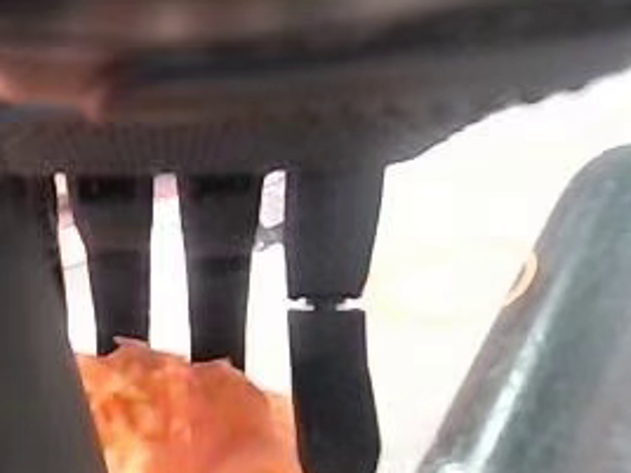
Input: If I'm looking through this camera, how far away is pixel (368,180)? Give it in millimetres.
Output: The depth is 122 mm.
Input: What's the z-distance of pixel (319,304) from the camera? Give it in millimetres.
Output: Maybe 128 mm.
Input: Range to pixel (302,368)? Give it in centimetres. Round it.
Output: Close to 13 cm.
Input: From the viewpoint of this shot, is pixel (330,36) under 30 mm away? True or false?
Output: false
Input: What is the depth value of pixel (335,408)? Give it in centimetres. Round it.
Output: I'd say 13 cm.
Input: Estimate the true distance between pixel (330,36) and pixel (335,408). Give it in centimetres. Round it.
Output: It's about 9 cm.
